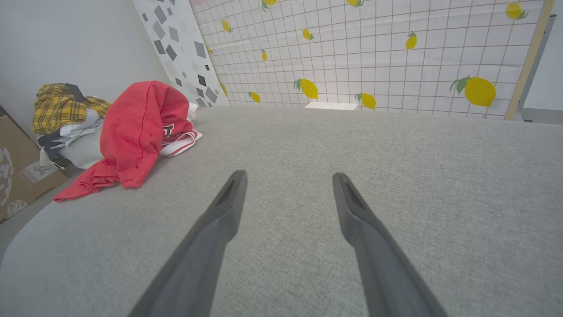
Distance between the spot at x=177, y=57 and the spot at x=490, y=28 please
Report lengths in inches. Digits only. 57.2
Checking: how far is the spot at x=97, y=91 from my camera right now? Report lengths in inches. Digits only. 60.0
Which of these two is further from the camera: the spot at x=490, y=28, the spot at x=177, y=57? spot at x=177, y=57
What is the distance between the camera and the spot at x=291, y=142? Report lengths in inches. Digits only. 12.2
From the camera's viewpoint, is the spot at x=153, y=211 closer in than the spot at x=469, y=85? Yes
Please give distance of the spot at x=469, y=85 from the spot at x=97, y=91. Report lengths in inches. Digits only. 83.1
